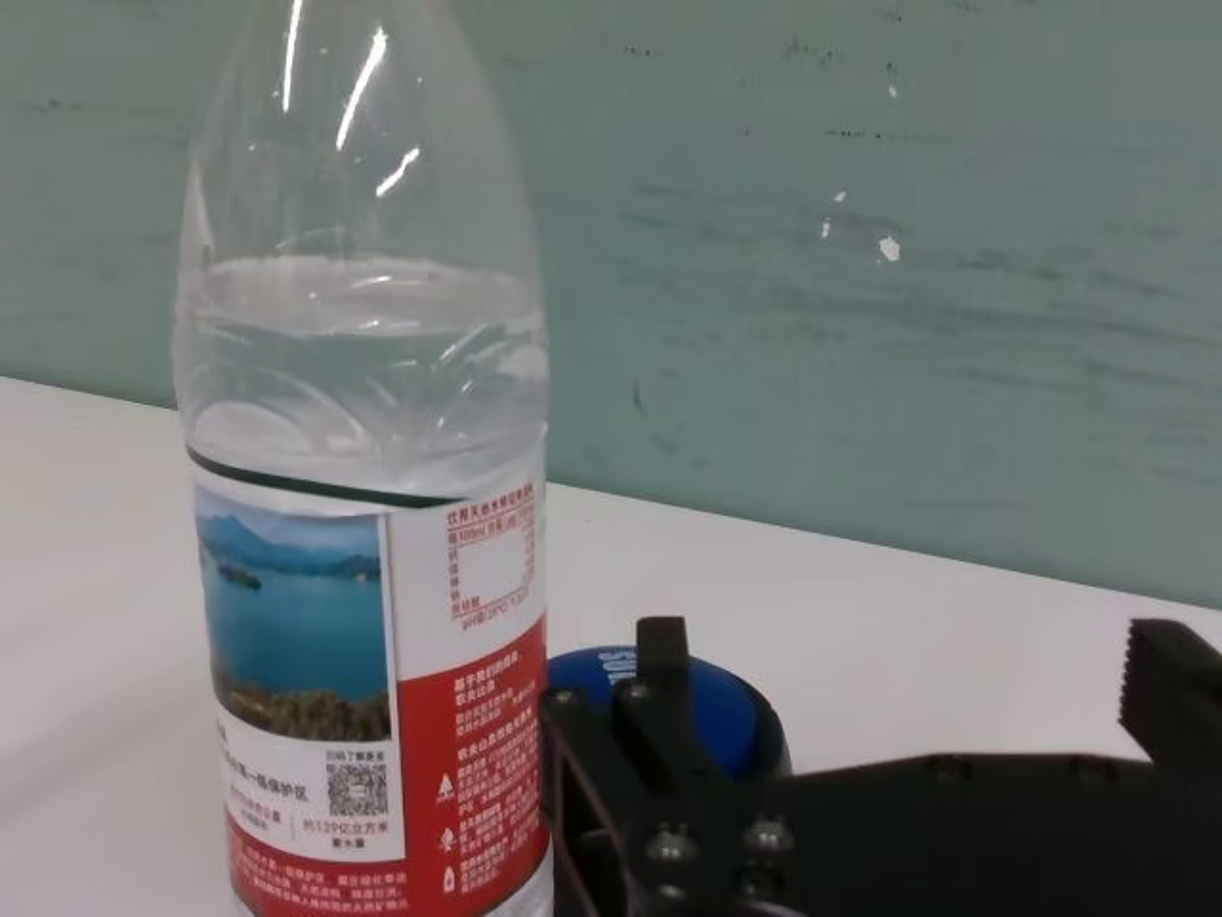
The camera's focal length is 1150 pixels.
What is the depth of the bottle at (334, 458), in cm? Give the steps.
Actual span ~ 5.7 cm
Endpoints: (194, 460), (541, 457)
Span in the image = sqrt((541 - 194)**2 + (460 - 457)**2) = 347 px
Depth = focal length * actual span / span in the image = 1150 * 5.7 / 347 = 18.9 cm
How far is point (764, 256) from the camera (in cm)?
47.5
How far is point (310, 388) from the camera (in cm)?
17.8
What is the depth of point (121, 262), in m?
0.626
